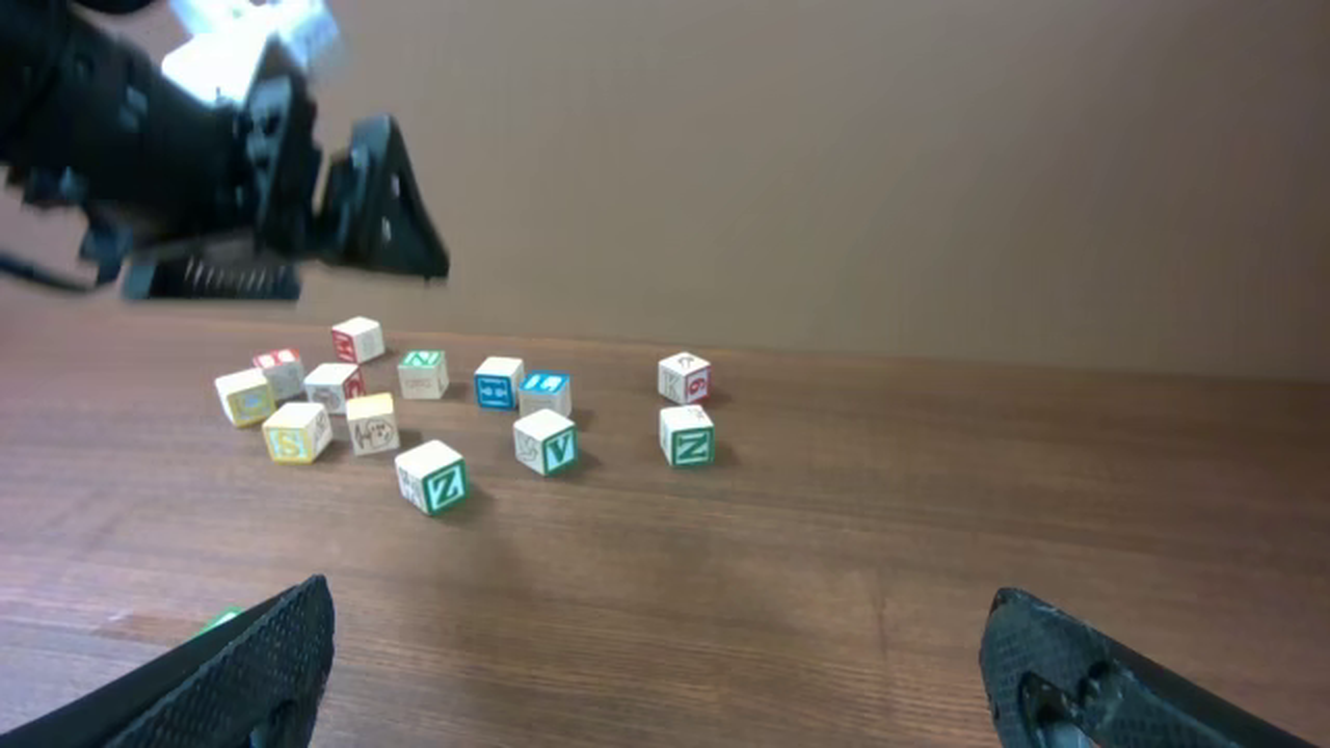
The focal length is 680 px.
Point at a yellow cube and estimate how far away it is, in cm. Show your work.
Location: (298, 429)
Edge pixels: (297, 404), (297, 462)
Span in the image = 462 - 404 = 58 px
Real span ≈ 4.0 cm
Depth = focal length * real span / span in the image = 680 * 4.0 / 58 = 46.9 cm
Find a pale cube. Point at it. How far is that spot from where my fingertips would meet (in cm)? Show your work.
Where the fingertips would meet: at (656, 620), depth ≈ 9.5 cm
Pale cube: at (431, 466), depth ≈ 40.5 cm
Ahead = object depth - fingertip depth = 40.5 - 9.5 = 31.0 cm
Right of the fingertips ≈ -13.6 cm
Down from the fingertips ≈ 2.1 cm
Total distance = sqrt(ahead^2 + right^2 + down^2) = sqrt(31.0^2 + (-13.6)^2 + 2.1^2) = 33.9 cm
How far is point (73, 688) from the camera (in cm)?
29.8
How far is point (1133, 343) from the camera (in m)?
0.59
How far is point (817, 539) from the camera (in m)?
0.40
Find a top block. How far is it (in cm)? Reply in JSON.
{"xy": [358, 335], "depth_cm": 59.3}
